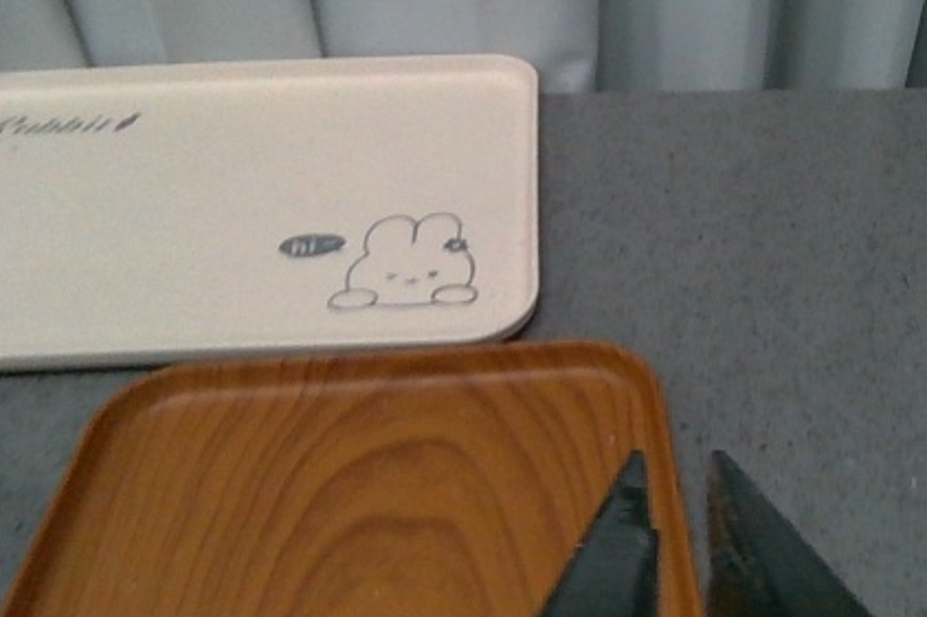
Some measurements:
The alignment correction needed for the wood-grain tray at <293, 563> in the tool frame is 4 in left and 6 in down.
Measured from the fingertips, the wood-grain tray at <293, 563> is 9 in away.
